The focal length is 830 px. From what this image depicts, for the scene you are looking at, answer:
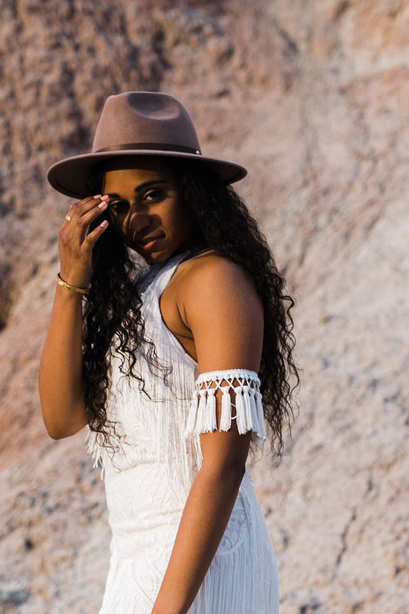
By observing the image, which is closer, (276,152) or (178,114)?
(178,114)

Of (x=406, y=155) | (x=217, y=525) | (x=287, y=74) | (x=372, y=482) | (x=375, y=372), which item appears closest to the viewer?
(x=217, y=525)

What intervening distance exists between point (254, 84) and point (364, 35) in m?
1.85

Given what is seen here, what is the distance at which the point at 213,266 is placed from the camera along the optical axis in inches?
68.6

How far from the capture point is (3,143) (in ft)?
29.4

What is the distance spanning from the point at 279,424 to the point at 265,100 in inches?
347

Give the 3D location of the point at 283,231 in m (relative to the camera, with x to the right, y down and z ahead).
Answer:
(0.77, -0.74, 8.32)

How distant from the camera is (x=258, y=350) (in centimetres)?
169

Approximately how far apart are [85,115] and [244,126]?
1.86 metres

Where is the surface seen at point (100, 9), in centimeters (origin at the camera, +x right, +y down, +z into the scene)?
(-127, -361, 1035)

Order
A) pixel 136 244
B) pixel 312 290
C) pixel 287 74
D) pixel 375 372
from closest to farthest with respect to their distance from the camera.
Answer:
pixel 136 244 → pixel 375 372 → pixel 312 290 → pixel 287 74

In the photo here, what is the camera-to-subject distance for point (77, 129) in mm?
9316

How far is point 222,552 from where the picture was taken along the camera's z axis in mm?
1687

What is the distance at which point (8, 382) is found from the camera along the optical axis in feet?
23.1

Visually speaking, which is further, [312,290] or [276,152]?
[276,152]

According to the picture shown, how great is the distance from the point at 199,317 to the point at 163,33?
9584mm

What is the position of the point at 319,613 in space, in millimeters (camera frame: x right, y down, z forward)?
(573, 1521, 4087)

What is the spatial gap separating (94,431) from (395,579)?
9.32 feet

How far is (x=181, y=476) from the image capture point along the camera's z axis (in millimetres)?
1737

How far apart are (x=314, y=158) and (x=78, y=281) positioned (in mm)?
7940

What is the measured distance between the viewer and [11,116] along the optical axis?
29.9 ft

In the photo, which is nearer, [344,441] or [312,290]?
[344,441]

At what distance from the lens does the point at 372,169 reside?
29.8 feet
